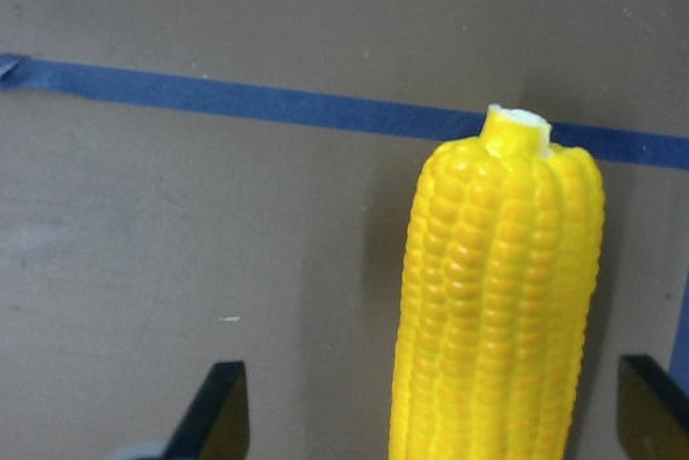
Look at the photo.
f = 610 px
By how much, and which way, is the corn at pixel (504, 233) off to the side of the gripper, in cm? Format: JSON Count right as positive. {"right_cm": 1.7}
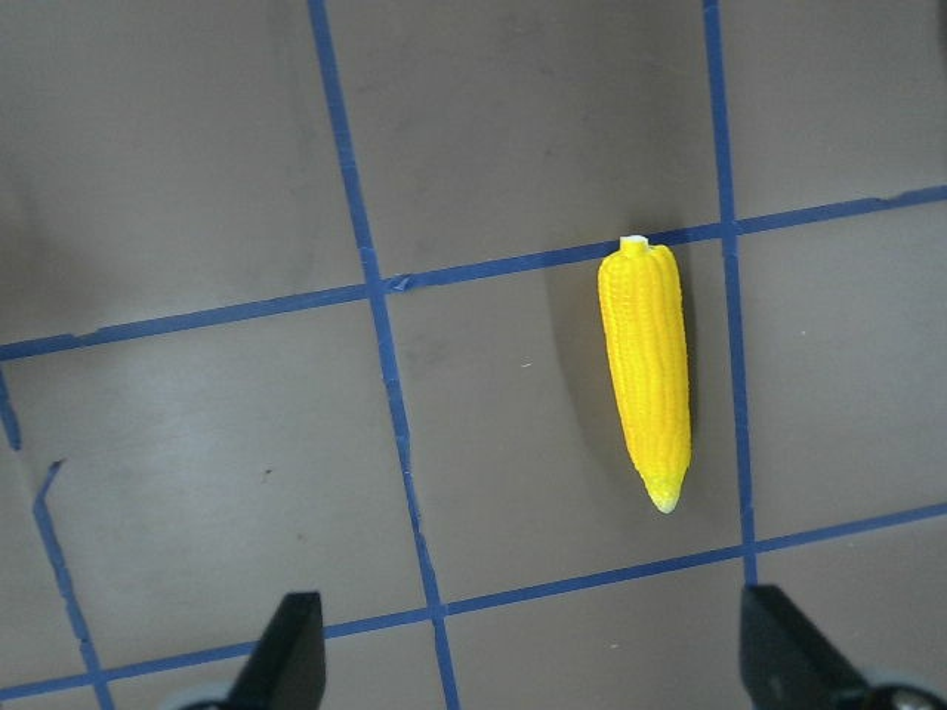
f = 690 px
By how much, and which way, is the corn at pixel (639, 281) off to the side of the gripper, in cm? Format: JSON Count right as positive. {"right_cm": 8.3}
